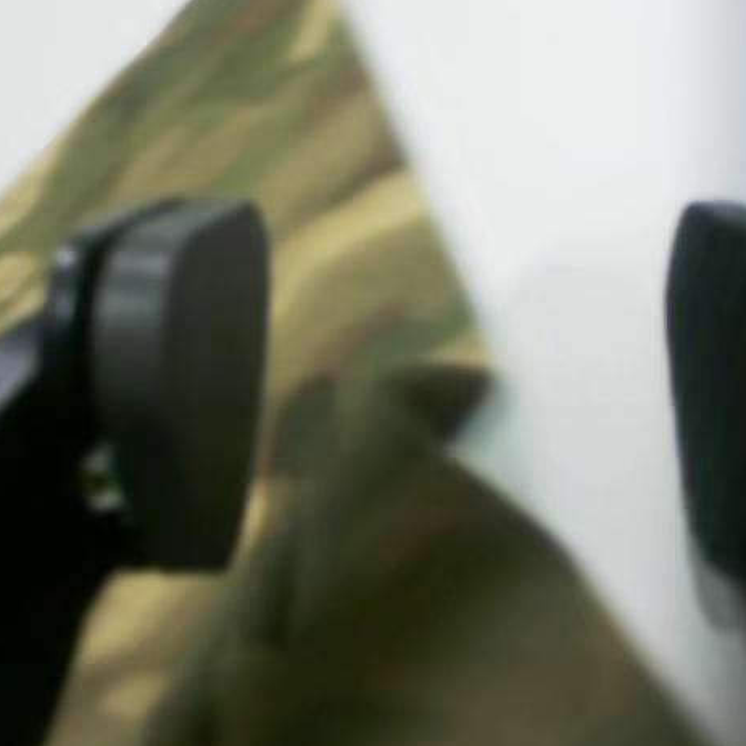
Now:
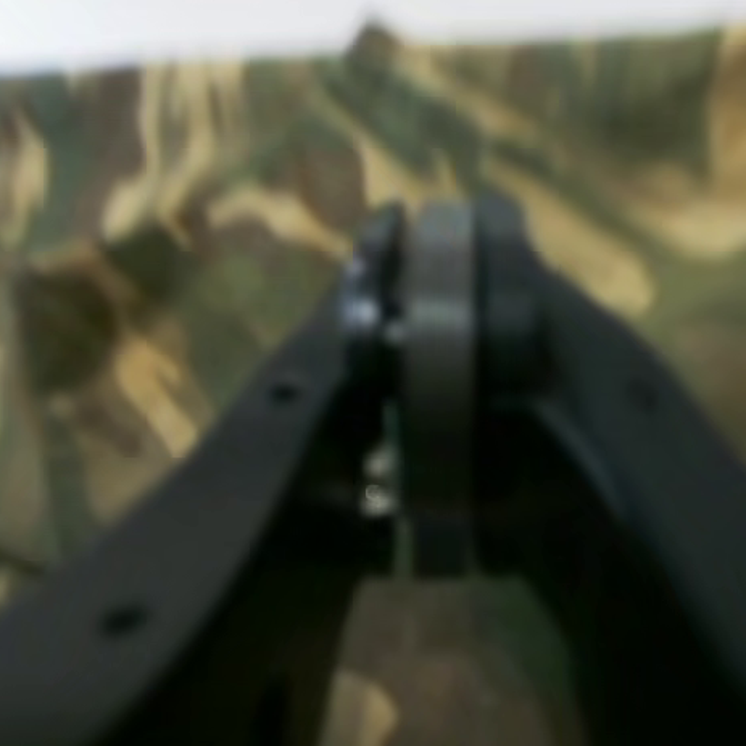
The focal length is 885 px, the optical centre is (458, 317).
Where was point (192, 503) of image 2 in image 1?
on the gripper
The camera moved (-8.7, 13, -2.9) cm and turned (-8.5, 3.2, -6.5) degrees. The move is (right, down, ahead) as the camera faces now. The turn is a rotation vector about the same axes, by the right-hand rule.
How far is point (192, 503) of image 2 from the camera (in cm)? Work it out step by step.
Same point in image 1: it moves with the camera, so can't triangulate
Estimated depth ~ 7.1 cm
